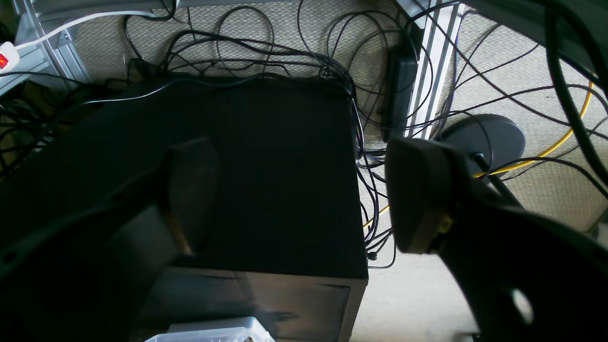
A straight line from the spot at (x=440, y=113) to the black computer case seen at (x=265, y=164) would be 47 cm long.
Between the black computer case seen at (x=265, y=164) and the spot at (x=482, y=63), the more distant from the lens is the spot at (x=482, y=63).
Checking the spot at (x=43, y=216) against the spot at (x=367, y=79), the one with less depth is the spot at (x=43, y=216).
